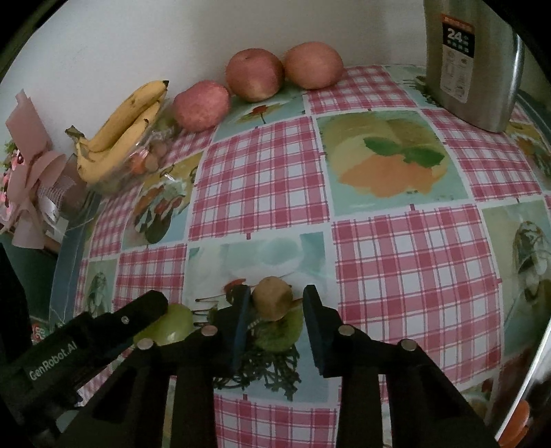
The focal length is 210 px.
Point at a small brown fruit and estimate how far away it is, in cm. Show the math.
Position in the image: (272, 301)
Edges: (268, 276), (277, 319)
Apparent size = sqrt((277 - 268)^2 + (319 - 276)^2) = 44 px
True size ≈ 2.6 cm
Distance = focal length * true size / apparent size = 210 * 2.6 / 44 = 12.4 cm
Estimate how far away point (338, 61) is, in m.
0.177
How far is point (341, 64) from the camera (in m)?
0.182
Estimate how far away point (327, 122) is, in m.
0.178
